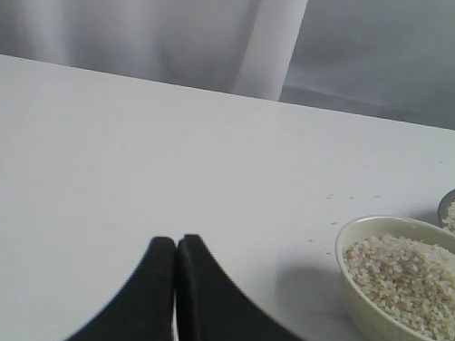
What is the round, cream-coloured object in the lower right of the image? It is a bowl containing pale, grain-like pieces.
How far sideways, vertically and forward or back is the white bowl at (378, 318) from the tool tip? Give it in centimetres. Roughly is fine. right by 13 cm, then down by 12 cm, then forward by 13 cm
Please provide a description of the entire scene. A largely empty white surface fills most of the view, with a grey background beyond its far edge. At the lower right is a cream-coloured bowl holding pale, grain-like pieces, and part of a grey-rimmed object with similar contents appears at the right edge. The dark tips of a gripper are visible at the bottom.
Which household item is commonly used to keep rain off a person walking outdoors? An umbrella
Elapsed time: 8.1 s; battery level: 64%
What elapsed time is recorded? The recorded elapsed time is 8.1 s.
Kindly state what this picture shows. The picture shows a dark gripper over a mostly bare white surface, with a cream-coloured bowl of pale, grain-like pieces at the lower right.
